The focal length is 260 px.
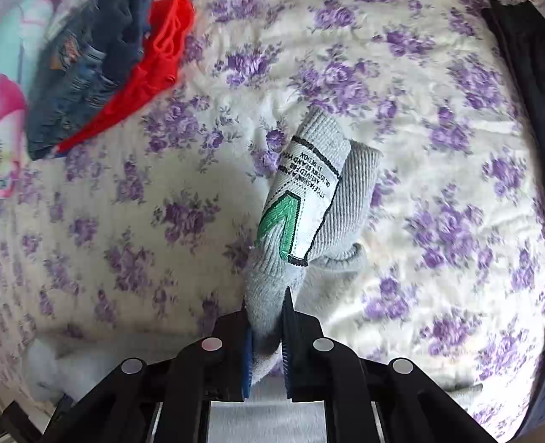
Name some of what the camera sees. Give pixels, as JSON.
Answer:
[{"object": "ribbed leg cuff", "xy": [334, 195]}]

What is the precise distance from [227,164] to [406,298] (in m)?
0.22

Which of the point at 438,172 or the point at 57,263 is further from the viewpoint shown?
the point at 57,263

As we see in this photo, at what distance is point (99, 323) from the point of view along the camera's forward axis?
0.982ft

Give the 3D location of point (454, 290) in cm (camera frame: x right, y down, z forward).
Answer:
(18.5, 6.8, 21.1)

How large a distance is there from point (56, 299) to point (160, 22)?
0.45 meters

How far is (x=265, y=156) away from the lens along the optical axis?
0.818ft

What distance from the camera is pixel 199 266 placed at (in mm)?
262

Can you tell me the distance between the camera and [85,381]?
21.7cm

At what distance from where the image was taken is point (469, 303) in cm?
20.6

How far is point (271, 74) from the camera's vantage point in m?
0.24

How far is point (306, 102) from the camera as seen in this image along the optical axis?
0.784ft

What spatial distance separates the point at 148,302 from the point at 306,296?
7.47 inches

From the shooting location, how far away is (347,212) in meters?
0.12

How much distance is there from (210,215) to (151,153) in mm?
108

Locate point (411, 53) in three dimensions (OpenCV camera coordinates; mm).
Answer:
(155, -189, 216)

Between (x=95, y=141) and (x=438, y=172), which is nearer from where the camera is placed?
(x=438, y=172)
